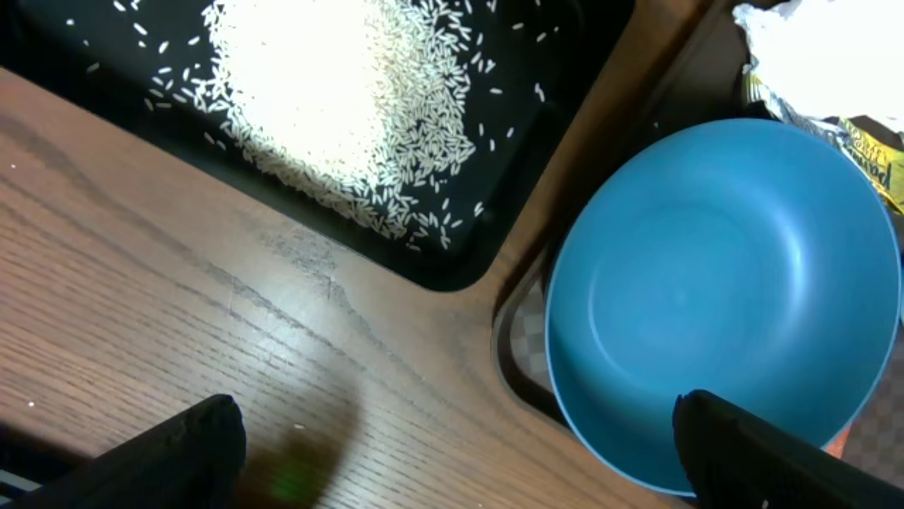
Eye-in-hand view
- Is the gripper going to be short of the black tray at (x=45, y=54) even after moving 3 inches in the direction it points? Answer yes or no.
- yes
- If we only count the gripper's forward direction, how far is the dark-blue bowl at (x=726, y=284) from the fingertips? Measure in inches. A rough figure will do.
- 7 inches
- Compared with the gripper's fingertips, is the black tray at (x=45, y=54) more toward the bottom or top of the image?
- top
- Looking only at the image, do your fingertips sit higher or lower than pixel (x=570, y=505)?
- higher
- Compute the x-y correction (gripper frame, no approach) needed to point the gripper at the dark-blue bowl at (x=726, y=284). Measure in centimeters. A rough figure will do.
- 17 centimeters right; 7 centimeters down
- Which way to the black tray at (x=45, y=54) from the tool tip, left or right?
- left
